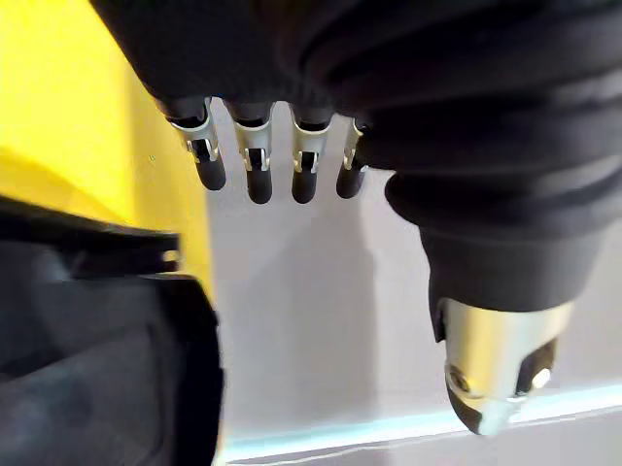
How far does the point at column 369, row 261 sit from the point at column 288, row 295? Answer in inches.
Straight line: 7.7 in.
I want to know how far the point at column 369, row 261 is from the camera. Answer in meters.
That's 0.654 m.
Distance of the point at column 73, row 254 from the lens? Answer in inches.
Approximately 3.2 in.
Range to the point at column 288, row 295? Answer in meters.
0.637 m or so.
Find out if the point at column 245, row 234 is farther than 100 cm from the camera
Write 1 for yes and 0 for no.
0
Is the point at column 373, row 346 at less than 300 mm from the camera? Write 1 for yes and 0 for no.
0
